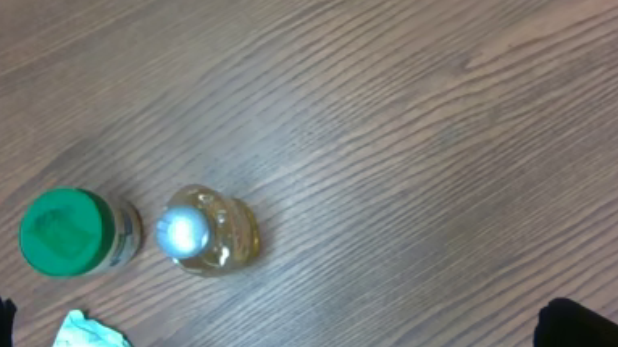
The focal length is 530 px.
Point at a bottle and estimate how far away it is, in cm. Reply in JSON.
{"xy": [78, 231], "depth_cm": 38.6}
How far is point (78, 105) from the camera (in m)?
0.496
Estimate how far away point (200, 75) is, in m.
0.493
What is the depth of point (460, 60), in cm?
47.5
